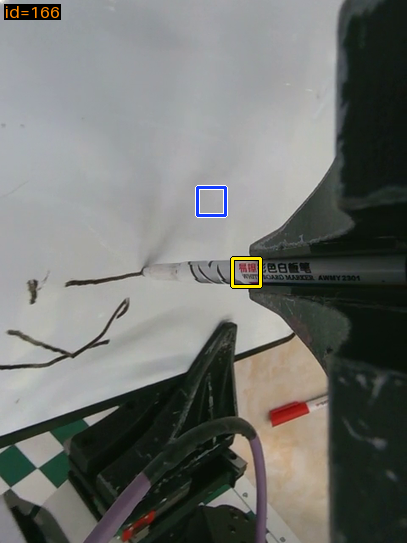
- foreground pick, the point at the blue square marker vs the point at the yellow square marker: The point at the yellow square marker
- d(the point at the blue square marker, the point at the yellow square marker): 89 mm
